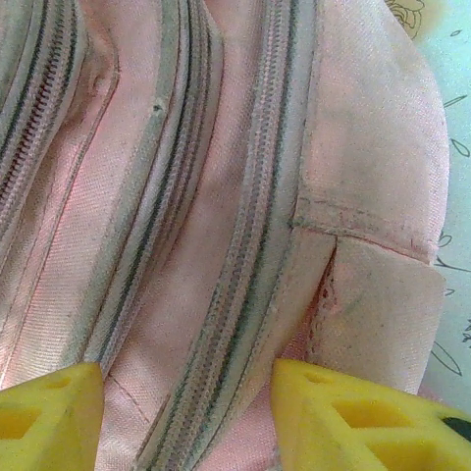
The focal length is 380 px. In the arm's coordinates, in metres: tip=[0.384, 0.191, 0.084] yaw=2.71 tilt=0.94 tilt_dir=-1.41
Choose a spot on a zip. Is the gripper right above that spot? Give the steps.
Zip: at (205, 399)
Where the gripper would land: (188, 381)
Offset right in the image ≈ 0.005 m
Offset up in the image ≈ -0.004 m
Image right, in the arm's axes = (cos(yaw), sin(yaw)) = (cos(2.71), sin(2.71)) = (-0.908, 0.418)
Image up, in the arm's axes = (-sin(yaw), cos(yaw)) = (-0.418, -0.908)
Move = offset right · image right + offset up · image up = 0.005 · (-0.908, 0.418) + (-0.004) · (-0.418, -0.908) = (-0.003, 0.006) m
Goal = tip + move = (0.384, 0.191) + (-0.003, 0.006) = (0.381, 0.197) m
Distance to move = √((-0.003)² + 0.006²) = 0.007 m
Lined up (within 0.02 m)? 0.007 < 0.02, so yes
